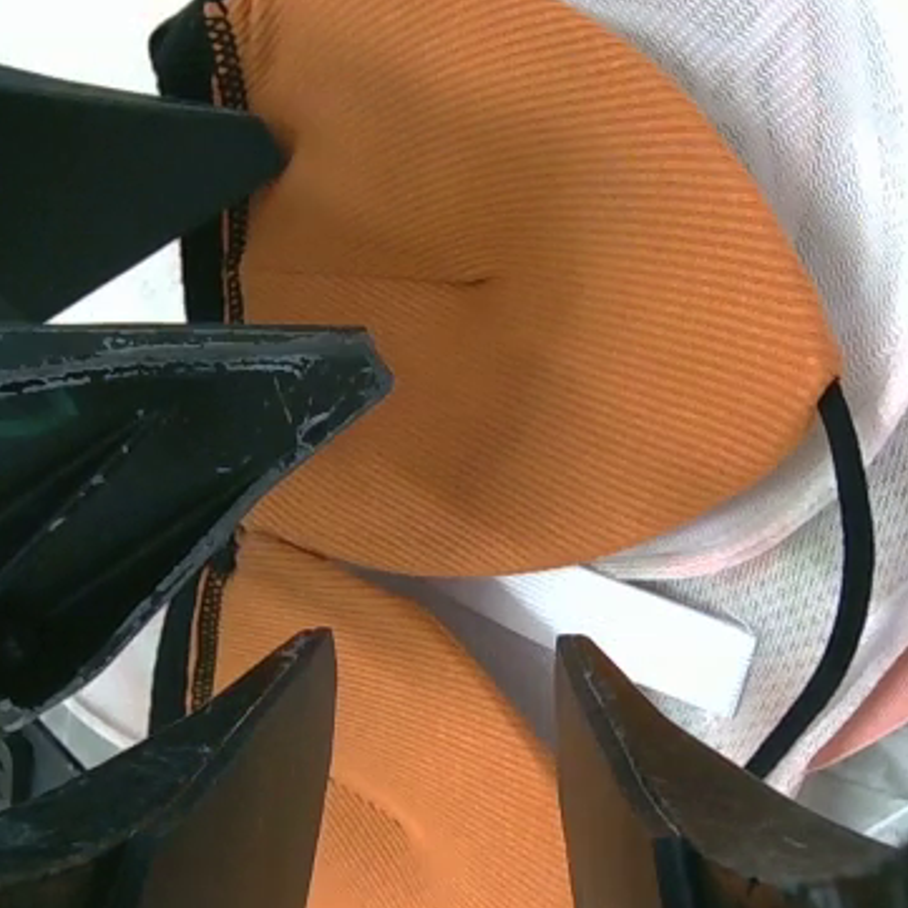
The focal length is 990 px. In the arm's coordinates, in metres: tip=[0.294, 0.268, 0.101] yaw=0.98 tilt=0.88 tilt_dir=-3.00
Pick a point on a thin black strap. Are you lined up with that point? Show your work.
Thin black strap: at (833, 667)
Spot straight below the gripper: (647, 560)
Offset right in the picture ≈ 0.039 m
Offset up in the picture ≈ -0.013 m
Picture right, in the arm's axes = (cos(yaw), sin(yaw)) = (cos(0.98), sin(0.98)) = (0.557, 0.830)
Picture up, in the arm's axes = (-sin(yaw), cos(yaw)) = (-0.830, 0.557)
Move = offset right * picture right + offset up * picture up = 0.039 * (0.557, 0.830) + (-0.013) * (-0.830, 0.557) = (0.033, 0.025) m
New position = tip + move = (0.294, 0.268) + (0.033, 0.025) = (0.327, 0.293) m
Length of the move = sqrt(0.033^2 + 0.025^2) = 0.041 m
Lined up (within 0.02 m)? 0.041 >= 0.02, so no
